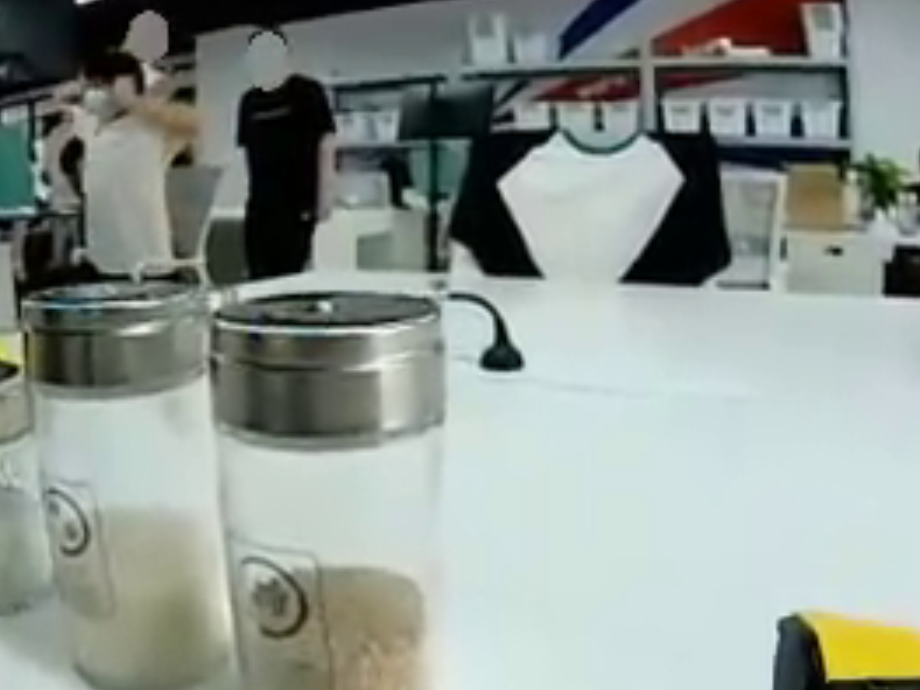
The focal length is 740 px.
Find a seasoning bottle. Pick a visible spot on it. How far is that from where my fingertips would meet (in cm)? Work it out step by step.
Where the fingertips would meet: at (434, 592), depth: about 12.8 cm
Seasoning bottle: at (323, 376), depth: about 14.2 cm
Ahead = object depth - fingertip depth = 14.2 - 12.8 = 1.4 cm
Right of the fingertips: about -2.1 cm
Down from the fingertips: about -3.9 cm
Total distance = sqrt(ahead^2 + right^2 + down^2) = sqrt(1.4^2 + (-2.1)^2 + (-3.9)^2) = 4.6 cm
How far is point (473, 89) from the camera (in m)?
3.931
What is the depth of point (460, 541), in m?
0.303
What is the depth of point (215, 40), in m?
5.473
